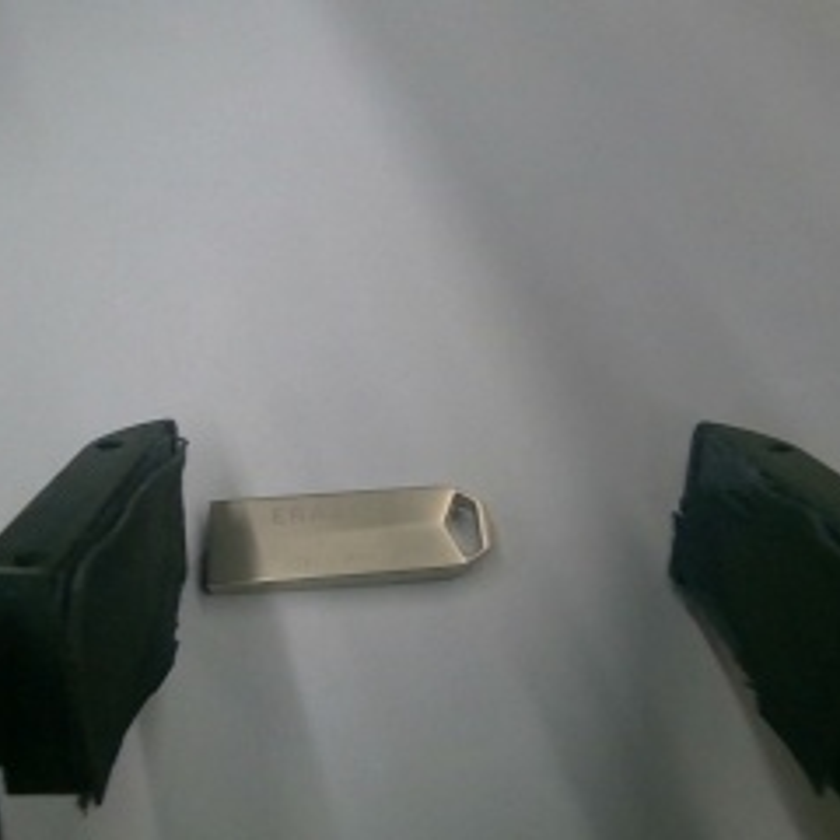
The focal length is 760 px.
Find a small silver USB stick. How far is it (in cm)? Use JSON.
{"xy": [348, 537], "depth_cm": 10.6}
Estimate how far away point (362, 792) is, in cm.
9.2
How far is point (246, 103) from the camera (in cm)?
15.0
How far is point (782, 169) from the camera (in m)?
0.14
